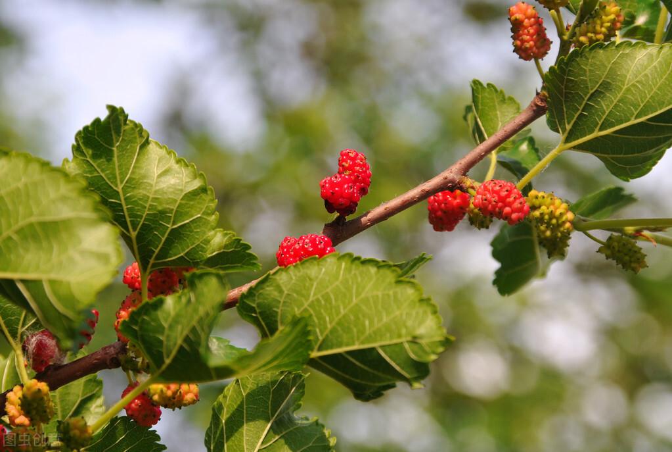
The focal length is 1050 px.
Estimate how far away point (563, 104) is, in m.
0.30
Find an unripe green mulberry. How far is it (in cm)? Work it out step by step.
Position in the image: (551, 222)
Edge pixels: (540, 191), (563, 257)
Apparent size = √((563 - 540)² + (257 - 191)²) = 70 px
Actual size ≈ 2.0 cm
Distance = focal length × actual size / apparent size = 1050 × 2.0 / 70 = 30.0 cm
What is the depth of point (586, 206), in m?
0.36
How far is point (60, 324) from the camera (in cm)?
22.6
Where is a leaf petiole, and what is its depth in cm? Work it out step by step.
Position in the image: (540, 166)
Edge pixels: (517, 187), (562, 146)
Apparent size = √((562 - 517)² + (187 - 146)²) = 61 px
Actual size ≈ 1.8 cm
Distance = focal length × actual size / apparent size = 1050 × 1.8 / 61 = 31.0 cm
